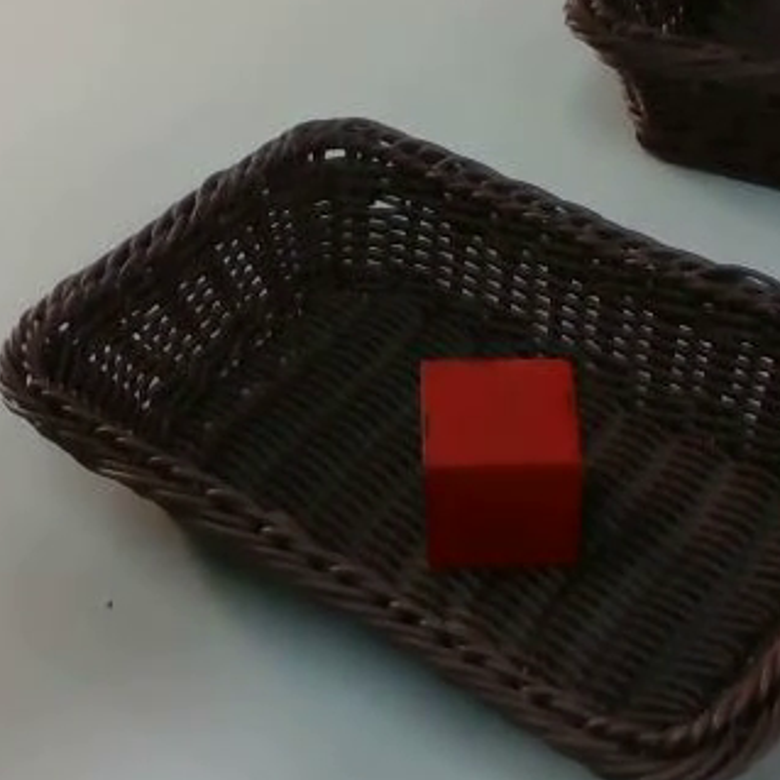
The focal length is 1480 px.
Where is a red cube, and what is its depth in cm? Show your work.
Pixel: (500, 460)
Opposite edges: (502, 358), (502, 568)
Size in the image = 568 - 358 = 210 px
Real size ≈ 6.9 cm
Distance from the camera = focal length * real size / size in the image = 1480 * 6.9 / 210 = 48.6 cm
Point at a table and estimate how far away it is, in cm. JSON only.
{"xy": [30, 739], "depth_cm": 47.2}
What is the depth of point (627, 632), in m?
0.478
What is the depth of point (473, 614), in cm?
48.6
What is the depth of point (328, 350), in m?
0.574
